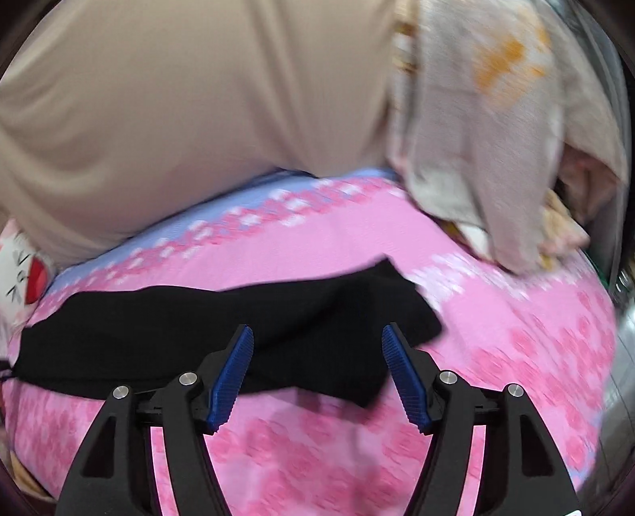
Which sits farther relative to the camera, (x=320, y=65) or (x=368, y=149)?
(x=368, y=149)

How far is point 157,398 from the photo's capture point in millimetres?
63

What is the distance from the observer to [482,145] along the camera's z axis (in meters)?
0.252

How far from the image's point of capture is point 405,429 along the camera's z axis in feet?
0.489

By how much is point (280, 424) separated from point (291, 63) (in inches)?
21.11

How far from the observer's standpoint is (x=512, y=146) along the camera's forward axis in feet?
0.700

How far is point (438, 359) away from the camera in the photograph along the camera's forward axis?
0.191m

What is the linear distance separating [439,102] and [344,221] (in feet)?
0.812

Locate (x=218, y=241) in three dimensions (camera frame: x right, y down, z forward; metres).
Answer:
(-0.188, -0.032, 0.449)

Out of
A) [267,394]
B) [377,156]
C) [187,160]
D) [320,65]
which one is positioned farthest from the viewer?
[377,156]

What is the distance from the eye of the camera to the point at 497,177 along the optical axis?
255mm

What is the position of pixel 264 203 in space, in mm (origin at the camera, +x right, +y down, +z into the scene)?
(-115, -120, 526)

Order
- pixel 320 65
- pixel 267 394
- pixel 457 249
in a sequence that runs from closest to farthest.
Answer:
1. pixel 267 394
2. pixel 457 249
3. pixel 320 65

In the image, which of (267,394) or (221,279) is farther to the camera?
(221,279)

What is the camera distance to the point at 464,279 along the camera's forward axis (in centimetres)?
26.2

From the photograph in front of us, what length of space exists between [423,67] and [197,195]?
543 mm

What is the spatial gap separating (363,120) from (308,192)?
199 mm

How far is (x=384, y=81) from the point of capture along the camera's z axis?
403 mm

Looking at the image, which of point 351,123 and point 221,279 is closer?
point 221,279

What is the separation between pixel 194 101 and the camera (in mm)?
367

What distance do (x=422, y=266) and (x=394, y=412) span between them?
18.6 centimetres

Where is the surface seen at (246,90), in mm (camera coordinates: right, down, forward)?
(-135, -321, 383)

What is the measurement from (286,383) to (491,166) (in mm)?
354
